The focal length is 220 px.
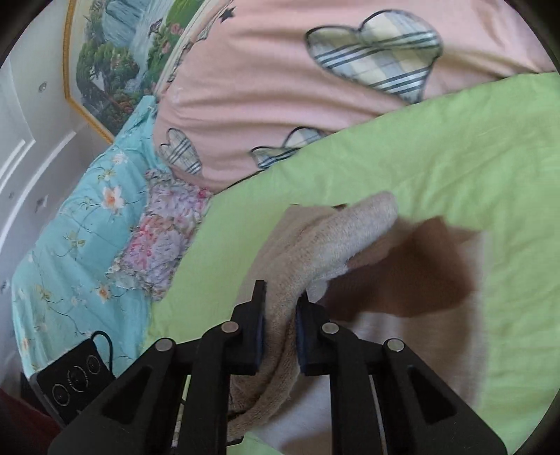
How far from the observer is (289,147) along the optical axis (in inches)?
17.38

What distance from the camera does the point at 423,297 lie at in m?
0.153

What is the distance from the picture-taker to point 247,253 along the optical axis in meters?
0.416

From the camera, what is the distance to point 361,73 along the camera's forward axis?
0.836 ft

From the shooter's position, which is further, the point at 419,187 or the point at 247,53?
the point at 247,53

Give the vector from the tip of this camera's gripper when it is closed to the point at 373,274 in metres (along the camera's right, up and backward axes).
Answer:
(0.095, -0.007, -0.070)

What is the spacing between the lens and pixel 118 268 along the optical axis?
591 mm

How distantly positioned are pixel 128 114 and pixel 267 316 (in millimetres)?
1337

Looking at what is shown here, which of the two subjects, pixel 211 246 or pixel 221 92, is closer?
pixel 221 92

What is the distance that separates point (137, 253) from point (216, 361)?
0.714 metres

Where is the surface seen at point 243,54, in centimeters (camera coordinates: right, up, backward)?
(-6.0, 31.5, -28.6)

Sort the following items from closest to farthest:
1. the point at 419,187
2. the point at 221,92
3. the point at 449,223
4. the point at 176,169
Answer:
the point at 449,223 → the point at 419,187 → the point at 221,92 → the point at 176,169

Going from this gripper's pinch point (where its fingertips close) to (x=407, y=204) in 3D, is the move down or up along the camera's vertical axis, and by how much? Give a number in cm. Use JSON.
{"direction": "up", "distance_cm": 7.0}

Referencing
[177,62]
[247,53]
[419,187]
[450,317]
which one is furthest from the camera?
[177,62]

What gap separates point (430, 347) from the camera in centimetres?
12.5

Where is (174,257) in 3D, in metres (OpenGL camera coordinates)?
(-0.352, -0.088, -0.676)

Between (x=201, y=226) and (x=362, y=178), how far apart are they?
543 millimetres

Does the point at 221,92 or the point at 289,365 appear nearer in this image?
the point at 289,365

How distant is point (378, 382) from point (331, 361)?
0.023 m

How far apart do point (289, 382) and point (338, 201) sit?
269mm

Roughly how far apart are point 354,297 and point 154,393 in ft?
0.628

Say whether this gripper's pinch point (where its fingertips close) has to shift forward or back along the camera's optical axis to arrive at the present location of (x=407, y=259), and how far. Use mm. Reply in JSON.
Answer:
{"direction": "forward", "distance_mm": 53}

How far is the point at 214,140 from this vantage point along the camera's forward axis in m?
0.492

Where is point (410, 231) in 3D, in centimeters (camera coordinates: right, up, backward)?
(12.8, 0.0, -18.1)

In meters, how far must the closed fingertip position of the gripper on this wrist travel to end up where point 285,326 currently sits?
0.035

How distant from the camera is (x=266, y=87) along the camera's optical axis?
1.086 ft

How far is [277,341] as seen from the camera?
0.305 feet
